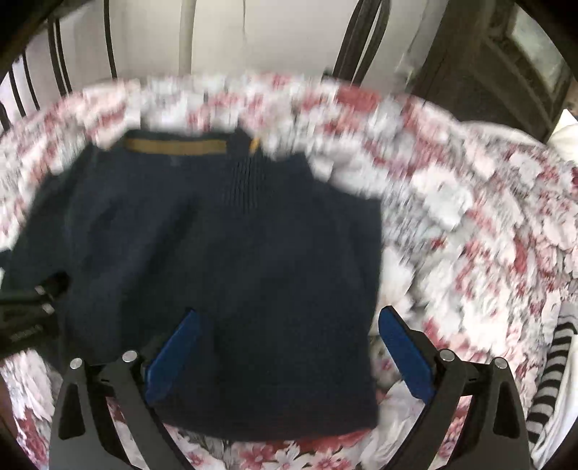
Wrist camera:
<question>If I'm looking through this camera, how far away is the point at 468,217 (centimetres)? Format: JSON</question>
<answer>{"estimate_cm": 19.7}</answer>
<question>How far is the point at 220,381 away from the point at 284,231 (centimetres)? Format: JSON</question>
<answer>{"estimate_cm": 10.5}</answer>
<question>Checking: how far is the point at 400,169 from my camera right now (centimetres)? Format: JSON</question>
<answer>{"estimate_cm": 20.8}</answer>
